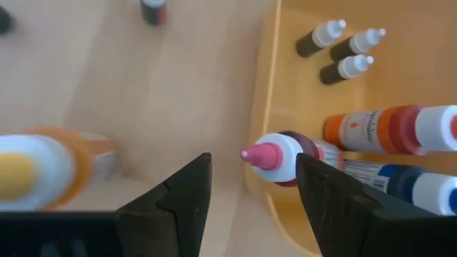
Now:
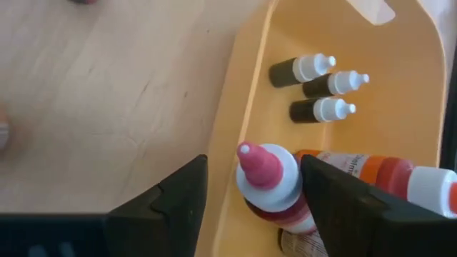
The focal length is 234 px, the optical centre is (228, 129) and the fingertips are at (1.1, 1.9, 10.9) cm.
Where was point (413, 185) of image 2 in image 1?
[419, 126]
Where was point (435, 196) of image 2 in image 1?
[436, 127]
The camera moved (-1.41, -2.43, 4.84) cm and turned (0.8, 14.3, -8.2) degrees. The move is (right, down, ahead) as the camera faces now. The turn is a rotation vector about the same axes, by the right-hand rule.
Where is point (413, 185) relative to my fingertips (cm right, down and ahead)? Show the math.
In image 1: (419, 126)
Lens distortion: small
Without the rotation = (419, 126) rotated by (-0.8, -14.3, 8.2) degrees = (336, 149)
Disparity in x = 336 - 413 = -77 px
Pixels from centre = 336 - 228 = 108 px
Depth = (focal length * move right - pixels from centre * move ahead) / disparity = (234 * (-1.41) - 108 * 4.84) / (-77) = (-329.94 - 522.72) / (-77) = -852.66 / (-77) = 11.1 cm
Right of the camera = (x - centre x) * depth / focal length = (413 - 228) * 11.1 / 234 = 8.8 cm
Down from the camera = (y - centre y) * depth / focal length = (185 - 129) * 11.1 / 234 = 2.7 cm
From the fingertips = (right, down, depth) - fingertips = (8.8, 2.7, 11.1) - (1.1, 1.9, 10.9) = (7.7, 0.8, 0.2) cm
Between the fingers? no
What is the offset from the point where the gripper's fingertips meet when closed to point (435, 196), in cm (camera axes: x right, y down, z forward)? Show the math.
In image 1: (436, 127)
Lens distortion: small
Without the rotation = (436, 127) rotated by (-0.8, -14.3, 8.2) degrees = (348, 152)
Disparity in x = 348 - 435 = -87 px
Pixels from centre = 348 - 228 = 120 px
Depth = (focal length * move right - pixels from centre * move ahead) / disparity = (234 * (-1.41) - 120 * 4.84) / (-87) = (-329.94 - 580.8) / (-87) = -910.74 / (-87) = 10.5 cm
Right of the camera = (x - centre x) * depth / focal length = (435 - 228) * 10.5 / 234 = 9.3 cm
Down from the camera = (y - centre y) * depth / focal length = (196 - 129) * 10.5 / 234 = 3.0 cm
From the fingertips = (right, down, depth) - fingertips = (9.3, 3.0, 10.5) - (1.1, 1.9, 10.9) = (8.2, 1.1, -0.4) cm
Between the fingers? no
